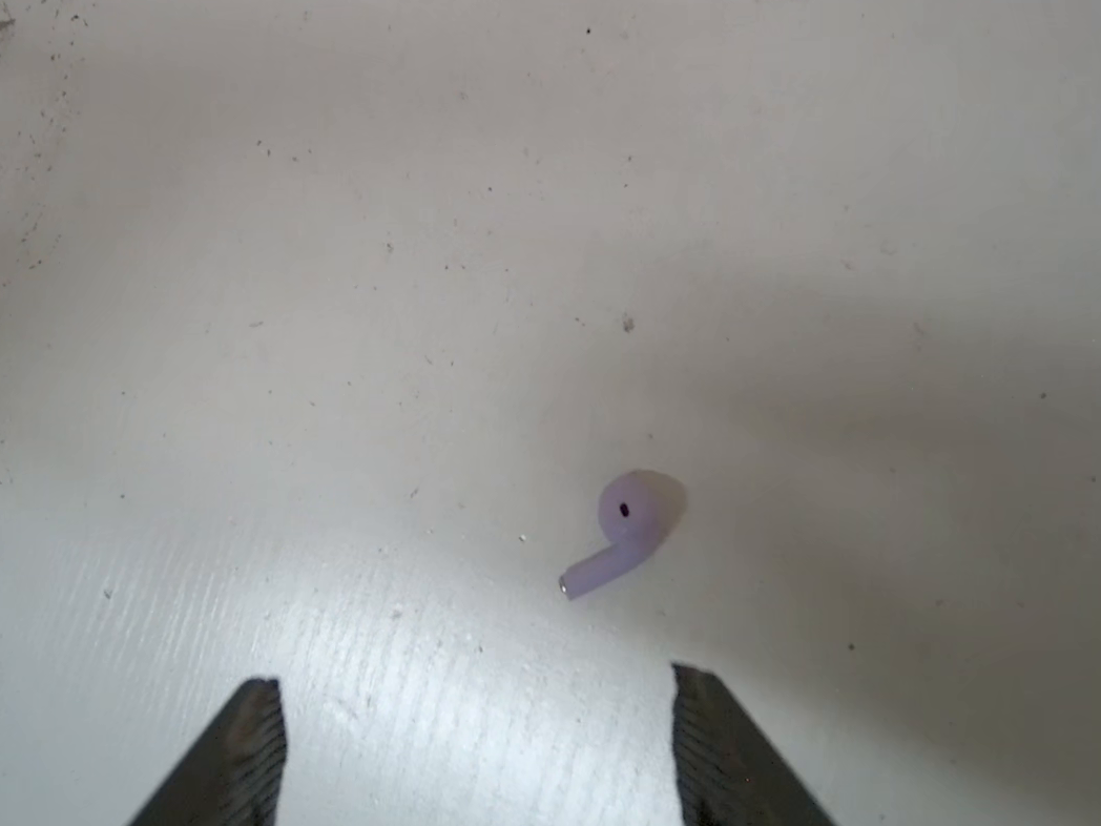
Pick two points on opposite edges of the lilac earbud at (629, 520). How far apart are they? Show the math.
Real size ~ 2.8 cm
Edge pixels: (598, 586), (648, 482)
Apparent size = sqrt((648 - 598)**2 + (586 - 482)**2) = 115 px
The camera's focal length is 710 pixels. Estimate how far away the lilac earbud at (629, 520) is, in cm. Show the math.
Depth = focal length * real size / apparent size = 710 * 2.8 / 115 = 17.3 cm
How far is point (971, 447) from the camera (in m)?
0.16
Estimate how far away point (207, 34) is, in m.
0.25
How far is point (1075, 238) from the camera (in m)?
0.16
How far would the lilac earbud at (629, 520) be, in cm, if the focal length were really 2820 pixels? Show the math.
Depth = focal length * real size / apparent size = 2820 * 2.8 / 115 = 68.7 cm
